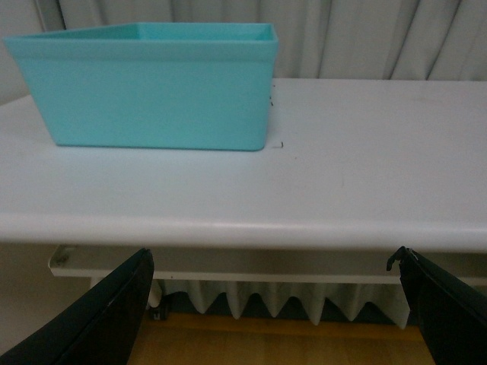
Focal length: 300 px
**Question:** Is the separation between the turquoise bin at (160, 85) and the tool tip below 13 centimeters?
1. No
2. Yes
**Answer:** 1.

